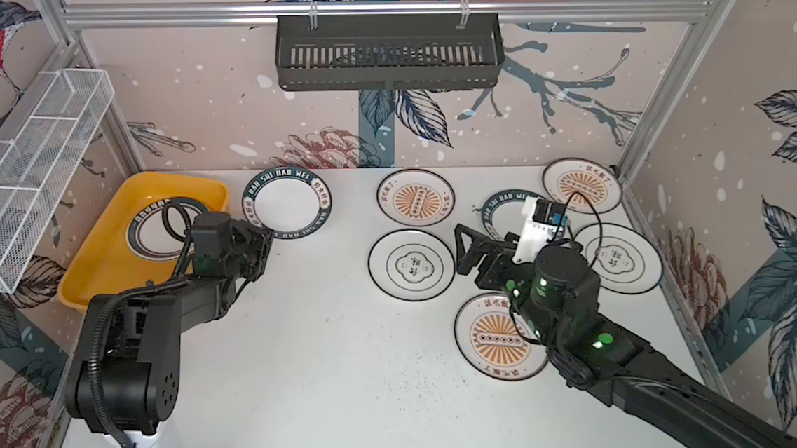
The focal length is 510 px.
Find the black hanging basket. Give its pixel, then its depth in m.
(348, 57), 1.072 m
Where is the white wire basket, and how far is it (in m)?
(1, 223), 0.735 m
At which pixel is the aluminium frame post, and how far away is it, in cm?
(90, 58), 101.2 cm
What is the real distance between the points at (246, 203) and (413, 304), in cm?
38.5
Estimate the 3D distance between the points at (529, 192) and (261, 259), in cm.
64.5
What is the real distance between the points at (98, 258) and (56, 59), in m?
0.386
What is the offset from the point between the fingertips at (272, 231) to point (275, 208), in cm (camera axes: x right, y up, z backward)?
0.1, 4.6, -3.7
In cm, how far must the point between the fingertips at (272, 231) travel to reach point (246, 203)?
8.1
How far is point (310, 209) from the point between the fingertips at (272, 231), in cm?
9.0
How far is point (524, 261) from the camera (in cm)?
69.1
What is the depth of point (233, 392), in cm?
89.2
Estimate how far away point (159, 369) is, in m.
0.501
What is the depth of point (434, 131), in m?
1.194
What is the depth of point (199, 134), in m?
1.189
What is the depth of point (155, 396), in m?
0.494
